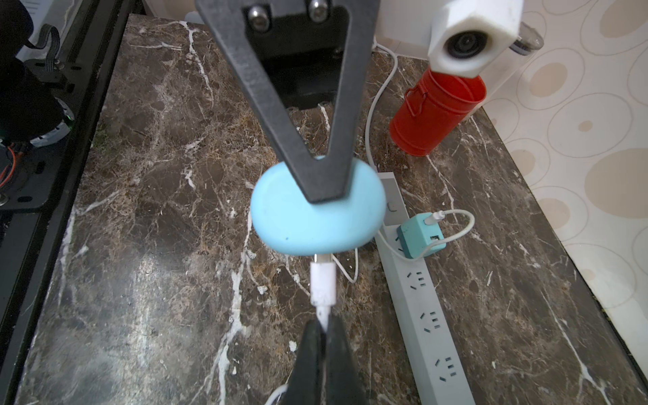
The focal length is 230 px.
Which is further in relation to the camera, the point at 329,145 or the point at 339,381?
the point at 329,145

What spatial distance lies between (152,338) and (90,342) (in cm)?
4.8

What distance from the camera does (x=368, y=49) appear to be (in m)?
0.082

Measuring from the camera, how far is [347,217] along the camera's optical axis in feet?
0.301

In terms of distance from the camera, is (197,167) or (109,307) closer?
(109,307)

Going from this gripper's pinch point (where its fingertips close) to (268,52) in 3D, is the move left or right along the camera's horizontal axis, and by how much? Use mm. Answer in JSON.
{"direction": "left", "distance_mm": 23}

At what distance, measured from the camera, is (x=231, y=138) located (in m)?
0.324

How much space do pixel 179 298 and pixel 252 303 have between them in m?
0.072

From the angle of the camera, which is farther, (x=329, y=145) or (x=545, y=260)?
(x=545, y=260)

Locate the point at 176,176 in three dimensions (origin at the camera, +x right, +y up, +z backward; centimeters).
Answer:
(-18.2, 2.9, -28.2)

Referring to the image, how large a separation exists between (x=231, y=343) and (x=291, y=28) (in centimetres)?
25.1

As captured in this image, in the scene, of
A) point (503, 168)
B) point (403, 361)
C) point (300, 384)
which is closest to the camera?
point (300, 384)

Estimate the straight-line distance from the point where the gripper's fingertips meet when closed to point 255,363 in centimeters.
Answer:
17.5

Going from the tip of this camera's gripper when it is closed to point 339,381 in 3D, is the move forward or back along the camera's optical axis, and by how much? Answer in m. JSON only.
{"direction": "back", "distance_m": 0.033}

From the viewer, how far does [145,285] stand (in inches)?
8.97

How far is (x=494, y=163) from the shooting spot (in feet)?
1.477

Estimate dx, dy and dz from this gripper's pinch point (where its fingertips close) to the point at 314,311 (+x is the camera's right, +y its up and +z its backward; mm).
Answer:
(-10, -65, -161)

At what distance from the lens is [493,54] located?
11.4 cm

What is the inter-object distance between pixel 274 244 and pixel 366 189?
0.141 feet

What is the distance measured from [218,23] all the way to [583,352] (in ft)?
1.766

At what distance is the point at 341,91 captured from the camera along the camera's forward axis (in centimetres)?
8.4

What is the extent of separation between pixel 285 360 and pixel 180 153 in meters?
0.264

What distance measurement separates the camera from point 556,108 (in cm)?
44.3

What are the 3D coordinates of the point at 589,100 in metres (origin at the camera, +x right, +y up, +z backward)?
(0.474, 0.168, -0.402)

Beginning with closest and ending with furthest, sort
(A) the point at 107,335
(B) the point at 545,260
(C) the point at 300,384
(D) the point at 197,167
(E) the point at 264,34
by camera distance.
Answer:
(C) the point at 300,384 < (E) the point at 264,34 < (A) the point at 107,335 < (D) the point at 197,167 < (B) the point at 545,260

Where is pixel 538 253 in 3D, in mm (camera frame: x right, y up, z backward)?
(362, -82, -380)

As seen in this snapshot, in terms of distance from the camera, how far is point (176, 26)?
0.392m
